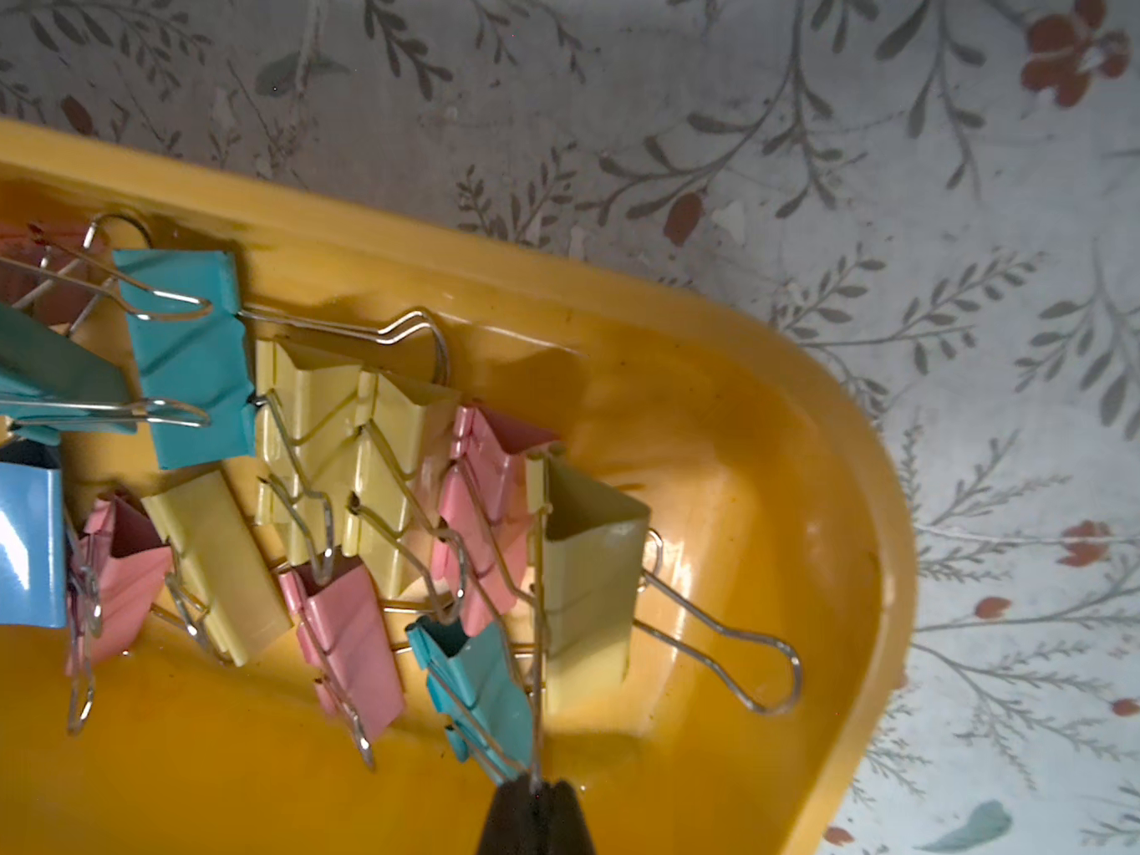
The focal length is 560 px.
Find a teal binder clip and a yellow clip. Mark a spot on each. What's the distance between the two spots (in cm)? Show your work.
Teal binder clip: pixel (474, 691), depth ≈ 15.4 cm
Yellow clip: pixel (195, 513), depth ≈ 15.7 cm
Difference across the image ≈ 9.0 cm
Depth difference = 15.7 - 15.4 = 0.3 cm
Total distance = √(difference across the image² + depth difference²) = √(9.0² + 0.3²) = 9.0 cm
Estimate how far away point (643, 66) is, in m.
0.125
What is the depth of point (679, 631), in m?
0.163
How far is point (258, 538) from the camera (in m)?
0.169
